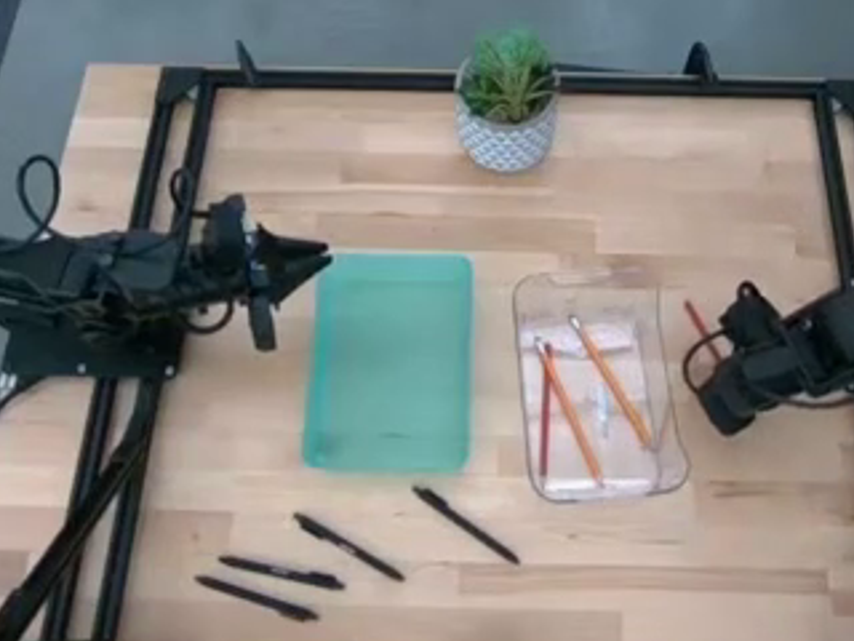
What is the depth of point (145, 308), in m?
0.851
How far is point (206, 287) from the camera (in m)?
0.866
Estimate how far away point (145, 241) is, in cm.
79.2
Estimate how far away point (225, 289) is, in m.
0.874
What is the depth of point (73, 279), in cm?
83.6
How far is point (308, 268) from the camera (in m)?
0.909
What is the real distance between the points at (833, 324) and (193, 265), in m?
0.630
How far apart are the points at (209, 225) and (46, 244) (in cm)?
16.3
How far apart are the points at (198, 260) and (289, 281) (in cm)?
9.6
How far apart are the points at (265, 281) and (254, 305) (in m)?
0.038
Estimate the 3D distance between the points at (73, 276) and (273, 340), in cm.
20.5
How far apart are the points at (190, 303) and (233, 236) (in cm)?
9.4
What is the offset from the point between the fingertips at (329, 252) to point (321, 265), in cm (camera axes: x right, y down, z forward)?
-0.6, 1.4, -1.1
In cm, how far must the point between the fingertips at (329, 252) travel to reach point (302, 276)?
4.0
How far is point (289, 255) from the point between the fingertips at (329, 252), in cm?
4.3
